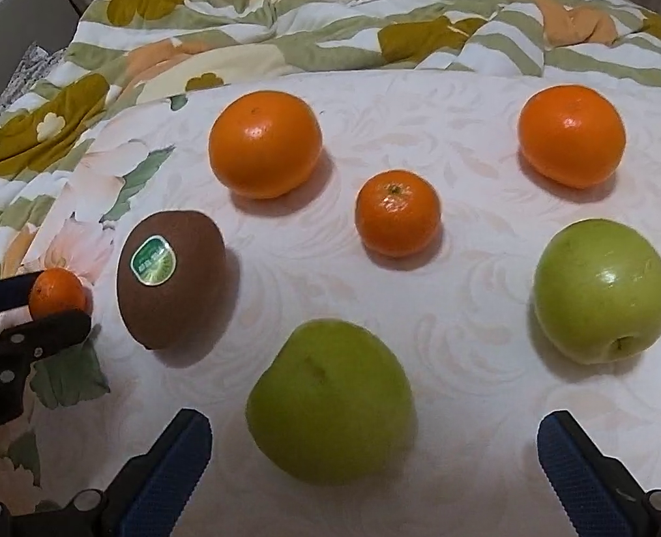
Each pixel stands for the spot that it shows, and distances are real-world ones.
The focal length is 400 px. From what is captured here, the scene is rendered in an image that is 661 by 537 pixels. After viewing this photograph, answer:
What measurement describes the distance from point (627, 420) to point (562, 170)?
118 mm

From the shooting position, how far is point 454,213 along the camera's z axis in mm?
184

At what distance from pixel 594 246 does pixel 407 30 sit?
2.036 ft

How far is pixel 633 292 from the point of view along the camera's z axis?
10.1 cm

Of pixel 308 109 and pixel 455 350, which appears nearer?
pixel 455 350

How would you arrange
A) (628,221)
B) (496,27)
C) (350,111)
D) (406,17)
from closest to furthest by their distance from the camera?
(628,221), (350,111), (496,27), (406,17)

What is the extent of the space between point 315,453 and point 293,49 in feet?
2.199

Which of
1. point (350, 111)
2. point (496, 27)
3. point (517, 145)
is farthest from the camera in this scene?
point (496, 27)

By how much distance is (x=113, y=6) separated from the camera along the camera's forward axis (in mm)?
761

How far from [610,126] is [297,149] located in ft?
0.500

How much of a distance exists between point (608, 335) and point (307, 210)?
5.82 inches

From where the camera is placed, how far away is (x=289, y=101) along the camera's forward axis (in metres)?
0.185

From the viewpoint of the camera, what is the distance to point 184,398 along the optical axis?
6.29 inches

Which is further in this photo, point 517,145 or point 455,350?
point 517,145

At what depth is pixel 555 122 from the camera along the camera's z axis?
0.158 meters

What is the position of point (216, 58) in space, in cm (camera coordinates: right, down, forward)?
(-20.9, -37.5, 62.7)

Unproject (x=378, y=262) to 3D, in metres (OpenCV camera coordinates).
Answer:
(0.021, -0.002, 0.177)

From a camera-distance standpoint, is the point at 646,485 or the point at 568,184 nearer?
the point at 646,485

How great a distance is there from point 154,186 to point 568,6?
3.148 feet

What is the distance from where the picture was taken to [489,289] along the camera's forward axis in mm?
159

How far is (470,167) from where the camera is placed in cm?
19.8

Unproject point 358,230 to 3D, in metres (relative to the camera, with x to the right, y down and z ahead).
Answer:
(0.012, -0.016, 0.170)

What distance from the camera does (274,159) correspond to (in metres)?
0.180
